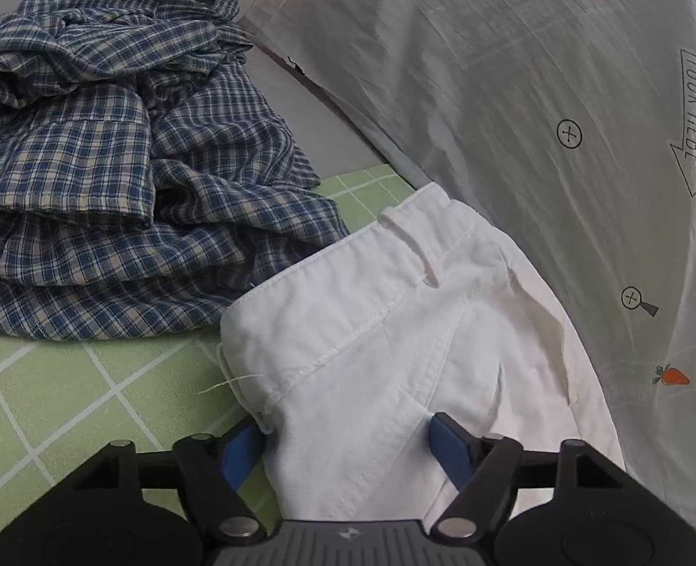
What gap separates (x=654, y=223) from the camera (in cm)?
27.9

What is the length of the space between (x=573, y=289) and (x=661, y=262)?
0.373 ft

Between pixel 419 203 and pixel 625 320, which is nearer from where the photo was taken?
pixel 419 203

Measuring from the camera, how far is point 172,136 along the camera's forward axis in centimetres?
17.8

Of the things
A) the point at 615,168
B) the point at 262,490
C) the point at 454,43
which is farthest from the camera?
the point at 454,43

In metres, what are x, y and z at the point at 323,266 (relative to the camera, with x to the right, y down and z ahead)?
(-0.009, -0.006, 0.135)

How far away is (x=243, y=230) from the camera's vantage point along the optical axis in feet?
0.54

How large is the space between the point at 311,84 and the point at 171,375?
0.38 m

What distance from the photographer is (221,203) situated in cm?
15.2

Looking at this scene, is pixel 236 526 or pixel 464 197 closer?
pixel 236 526

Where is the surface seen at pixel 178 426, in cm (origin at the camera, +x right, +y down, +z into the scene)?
(-7.1, 5.8, 13.4)

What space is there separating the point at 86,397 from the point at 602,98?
44.8 centimetres

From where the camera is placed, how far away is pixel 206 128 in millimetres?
190

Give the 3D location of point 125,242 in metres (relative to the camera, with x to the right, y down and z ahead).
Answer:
(-0.094, -0.020, 0.137)

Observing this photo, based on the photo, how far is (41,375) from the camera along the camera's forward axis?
0.11 metres

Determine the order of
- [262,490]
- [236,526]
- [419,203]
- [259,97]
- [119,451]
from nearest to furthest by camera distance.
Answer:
[236,526], [119,451], [262,490], [419,203], [259,97]

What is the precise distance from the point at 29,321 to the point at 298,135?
0.27 metres

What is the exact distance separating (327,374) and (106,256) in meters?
0.10

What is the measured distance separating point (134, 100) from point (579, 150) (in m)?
0.37

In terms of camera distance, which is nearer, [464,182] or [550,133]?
[550,133]

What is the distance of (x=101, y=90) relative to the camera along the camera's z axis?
0.14m

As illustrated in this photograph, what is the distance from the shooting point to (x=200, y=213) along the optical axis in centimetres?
15.3

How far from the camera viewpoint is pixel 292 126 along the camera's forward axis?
1.055ft
